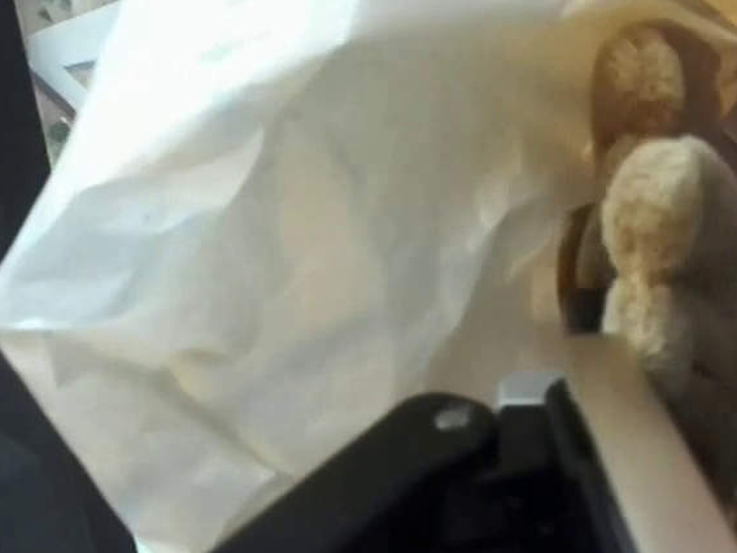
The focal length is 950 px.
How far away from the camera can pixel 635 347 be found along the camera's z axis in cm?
12.9

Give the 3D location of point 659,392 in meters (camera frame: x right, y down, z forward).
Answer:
(0.039, 0.016, 0.126)

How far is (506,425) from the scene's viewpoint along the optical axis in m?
0.124

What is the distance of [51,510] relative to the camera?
48.55 inches

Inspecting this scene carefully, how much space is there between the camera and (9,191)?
104.3cm

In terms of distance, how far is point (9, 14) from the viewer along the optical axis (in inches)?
38.06

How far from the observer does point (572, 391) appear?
122 millimetres

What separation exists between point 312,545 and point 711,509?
39mm

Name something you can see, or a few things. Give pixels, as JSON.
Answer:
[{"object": "pale plush limb", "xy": [680, 230]}]

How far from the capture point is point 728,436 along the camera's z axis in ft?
0.434

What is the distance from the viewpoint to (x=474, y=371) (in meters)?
0.187

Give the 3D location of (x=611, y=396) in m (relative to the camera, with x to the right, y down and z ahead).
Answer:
(0.032, 0.016, 0.122)
